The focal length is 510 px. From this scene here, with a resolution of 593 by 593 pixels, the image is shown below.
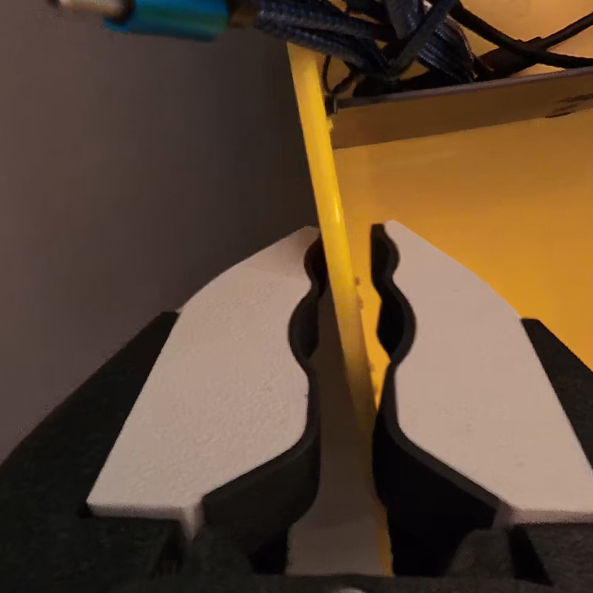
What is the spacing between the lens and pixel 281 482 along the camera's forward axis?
0.235 ft

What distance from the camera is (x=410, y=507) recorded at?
2.89 inches

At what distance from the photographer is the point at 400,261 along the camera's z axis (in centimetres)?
10.9

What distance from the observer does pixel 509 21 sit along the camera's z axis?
19.3 cm

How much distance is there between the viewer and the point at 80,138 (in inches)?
7.71

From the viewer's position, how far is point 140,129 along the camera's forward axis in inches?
7.71
